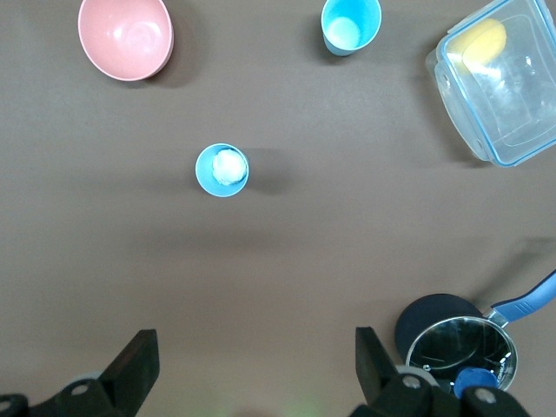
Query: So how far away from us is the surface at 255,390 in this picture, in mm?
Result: 655 mm or so.
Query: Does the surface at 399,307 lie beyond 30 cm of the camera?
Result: Yes.
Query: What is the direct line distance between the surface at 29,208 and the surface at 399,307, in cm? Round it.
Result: Estimated: 68 cm.
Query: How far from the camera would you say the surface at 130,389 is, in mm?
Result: 121 mm, roughly.
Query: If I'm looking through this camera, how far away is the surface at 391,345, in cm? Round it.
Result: Roughly 62 cm.
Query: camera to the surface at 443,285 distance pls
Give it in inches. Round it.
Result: 23 in, roughly.
